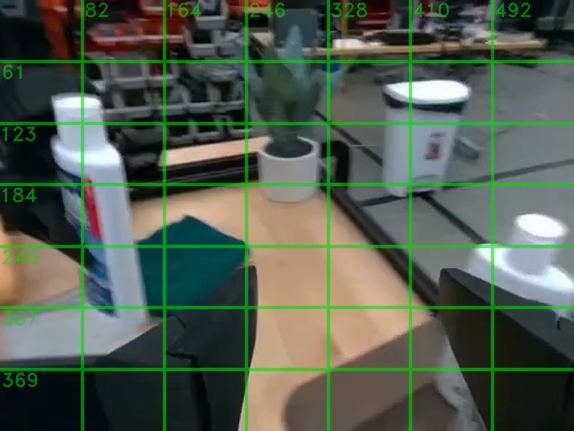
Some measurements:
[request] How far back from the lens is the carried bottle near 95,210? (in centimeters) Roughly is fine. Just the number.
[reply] 27
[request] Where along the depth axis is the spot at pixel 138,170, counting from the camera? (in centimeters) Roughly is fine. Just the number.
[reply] 38
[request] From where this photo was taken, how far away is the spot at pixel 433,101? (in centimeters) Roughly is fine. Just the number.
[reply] 194
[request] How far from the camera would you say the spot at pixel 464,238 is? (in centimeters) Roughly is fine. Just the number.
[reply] 191
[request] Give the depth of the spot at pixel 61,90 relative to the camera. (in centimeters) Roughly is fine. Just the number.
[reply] 29
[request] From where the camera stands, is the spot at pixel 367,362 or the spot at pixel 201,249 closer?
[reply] spot at pixel 367,362
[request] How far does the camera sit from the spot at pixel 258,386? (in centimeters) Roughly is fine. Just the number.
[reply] 35
